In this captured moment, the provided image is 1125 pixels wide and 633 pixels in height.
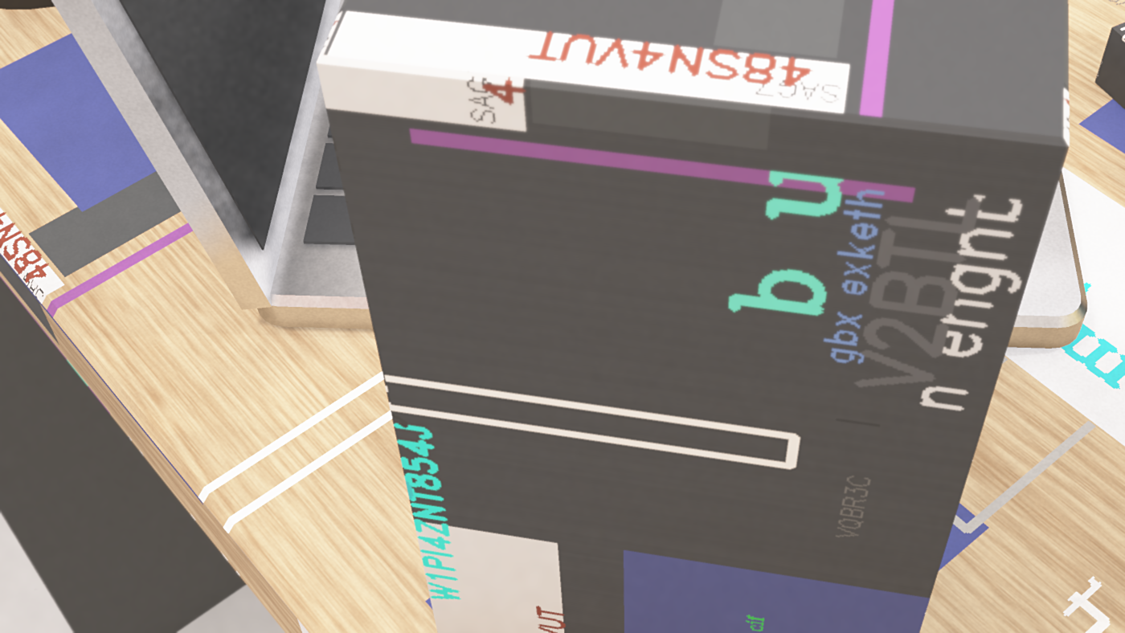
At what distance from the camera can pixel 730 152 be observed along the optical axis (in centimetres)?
20.2

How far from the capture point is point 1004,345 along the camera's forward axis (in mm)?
221

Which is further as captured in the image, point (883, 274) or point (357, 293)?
point (357, 293)

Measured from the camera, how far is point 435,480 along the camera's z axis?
281mm

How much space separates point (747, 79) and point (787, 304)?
3.9 centimetres

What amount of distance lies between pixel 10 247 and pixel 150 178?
4.1cm

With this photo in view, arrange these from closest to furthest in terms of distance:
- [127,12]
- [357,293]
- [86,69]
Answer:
[127,12], [357,293], [86,69]

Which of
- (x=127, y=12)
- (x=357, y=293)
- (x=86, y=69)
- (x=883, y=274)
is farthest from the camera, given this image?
(x=86, y=69)

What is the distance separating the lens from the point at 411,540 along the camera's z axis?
0.35 metres

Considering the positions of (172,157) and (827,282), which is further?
(172,157)

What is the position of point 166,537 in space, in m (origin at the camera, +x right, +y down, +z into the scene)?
(-0.332, 0.186, 1.289)

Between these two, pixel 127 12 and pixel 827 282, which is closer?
pixel 827 282

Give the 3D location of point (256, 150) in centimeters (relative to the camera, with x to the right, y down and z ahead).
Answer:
(-7.5, -4.1, 37.7)

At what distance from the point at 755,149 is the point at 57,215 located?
0.878 feet

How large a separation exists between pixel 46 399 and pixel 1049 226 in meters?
0.87

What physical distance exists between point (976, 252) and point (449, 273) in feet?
0.26

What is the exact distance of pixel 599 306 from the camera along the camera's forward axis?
0.23 metres

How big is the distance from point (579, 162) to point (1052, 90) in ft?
0.20

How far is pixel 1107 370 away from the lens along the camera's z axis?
36.9cm

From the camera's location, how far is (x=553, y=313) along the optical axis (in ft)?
0.77

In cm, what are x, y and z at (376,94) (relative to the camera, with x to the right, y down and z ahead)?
(-2.5, -3.0, 20.7)

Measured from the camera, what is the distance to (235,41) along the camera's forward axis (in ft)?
1.22

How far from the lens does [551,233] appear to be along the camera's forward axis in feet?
0.73
